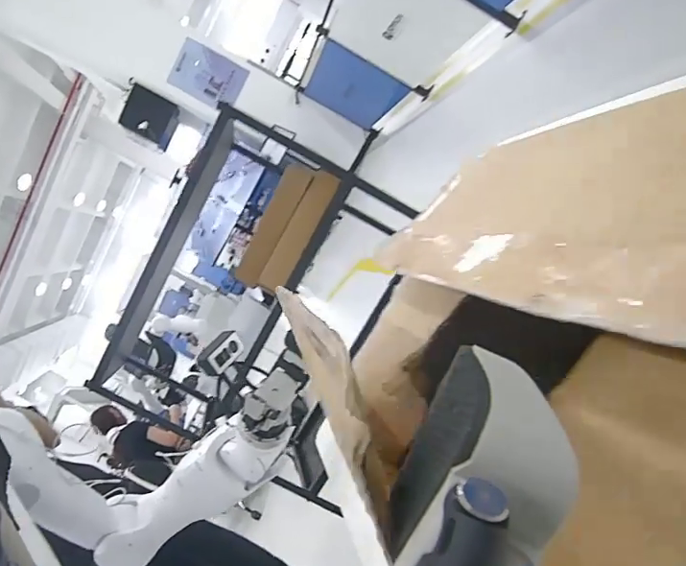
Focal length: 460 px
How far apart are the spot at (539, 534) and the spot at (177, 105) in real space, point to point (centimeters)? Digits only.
460.9
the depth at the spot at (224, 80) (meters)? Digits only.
4.051
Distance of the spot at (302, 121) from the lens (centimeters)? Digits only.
412.4
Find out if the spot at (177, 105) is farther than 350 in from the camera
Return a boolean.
false
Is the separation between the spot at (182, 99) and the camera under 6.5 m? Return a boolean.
true
